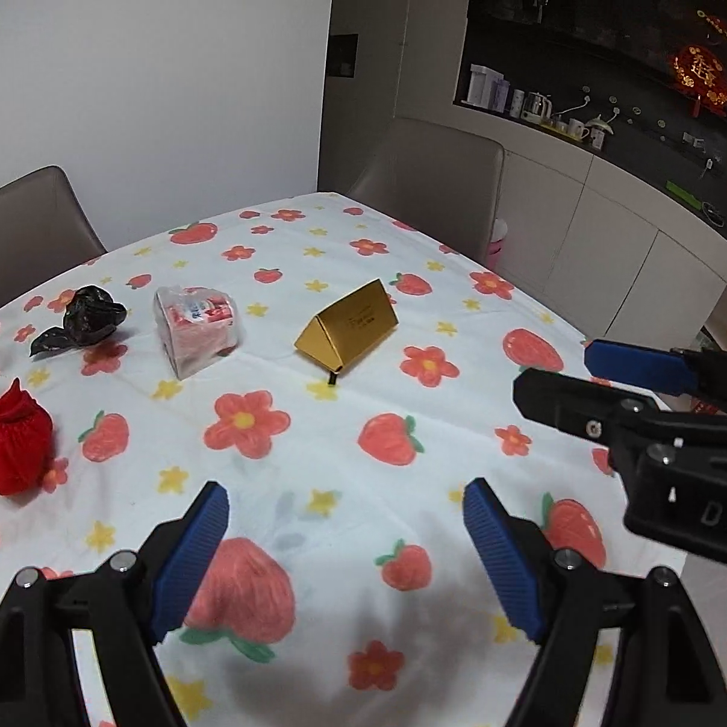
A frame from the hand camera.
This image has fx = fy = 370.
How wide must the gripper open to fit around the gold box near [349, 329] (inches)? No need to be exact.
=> around 2 in
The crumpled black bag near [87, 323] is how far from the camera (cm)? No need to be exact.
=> around 30 cm
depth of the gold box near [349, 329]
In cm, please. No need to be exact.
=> around 32 cm
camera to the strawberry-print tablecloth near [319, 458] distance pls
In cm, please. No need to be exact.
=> around 27 cm
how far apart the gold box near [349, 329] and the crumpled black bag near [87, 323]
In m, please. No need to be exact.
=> around 0.26 m
